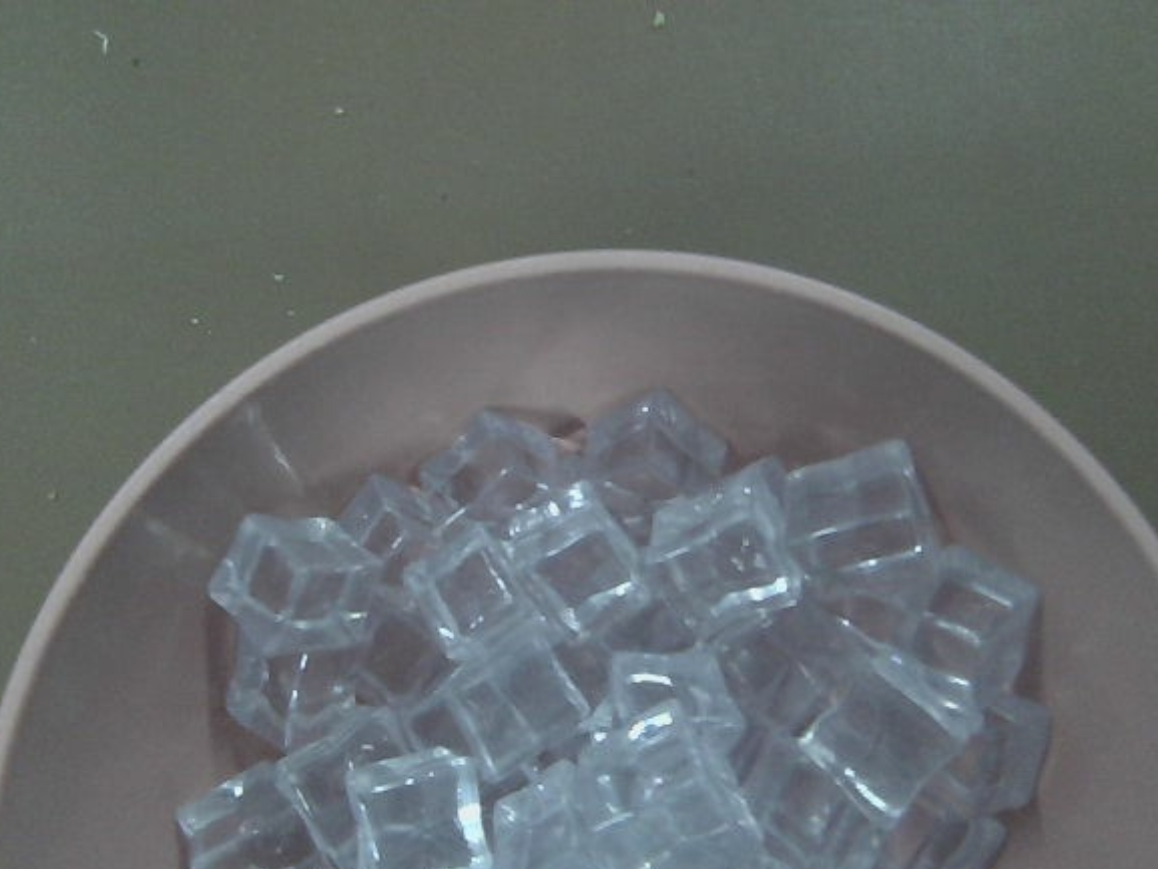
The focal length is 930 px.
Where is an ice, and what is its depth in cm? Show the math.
Position in the image: (420, 833)
Endpoints: (360, 845), (481, 824)
Apparent size = √((481 − 360)² + (845 − 824)²) = 123 px
Physical size ≈ 2.2 cm
Distance = focal length × physical size / apparent size = 930 × 2.2 / 123 = 16.6 cm
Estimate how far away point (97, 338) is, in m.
0.25
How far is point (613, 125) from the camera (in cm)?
25.7
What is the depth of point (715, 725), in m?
0.18
